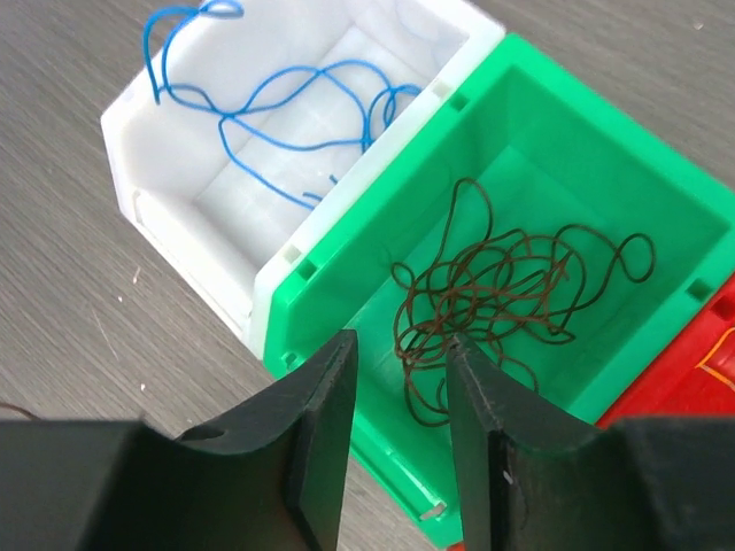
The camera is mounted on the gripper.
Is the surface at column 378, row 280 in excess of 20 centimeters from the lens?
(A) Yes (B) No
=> A
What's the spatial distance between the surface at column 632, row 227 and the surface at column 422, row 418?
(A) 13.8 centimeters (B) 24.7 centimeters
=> A
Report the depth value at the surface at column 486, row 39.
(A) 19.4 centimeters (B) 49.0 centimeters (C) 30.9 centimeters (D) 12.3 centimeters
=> A
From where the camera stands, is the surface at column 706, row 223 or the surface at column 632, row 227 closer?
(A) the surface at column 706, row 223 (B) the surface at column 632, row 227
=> A
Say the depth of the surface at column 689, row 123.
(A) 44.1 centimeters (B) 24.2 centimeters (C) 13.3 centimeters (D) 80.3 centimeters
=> B
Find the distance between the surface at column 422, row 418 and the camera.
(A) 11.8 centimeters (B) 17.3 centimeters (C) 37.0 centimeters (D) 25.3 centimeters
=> D
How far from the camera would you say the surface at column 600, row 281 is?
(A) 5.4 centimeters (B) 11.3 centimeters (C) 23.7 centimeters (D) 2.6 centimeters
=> C
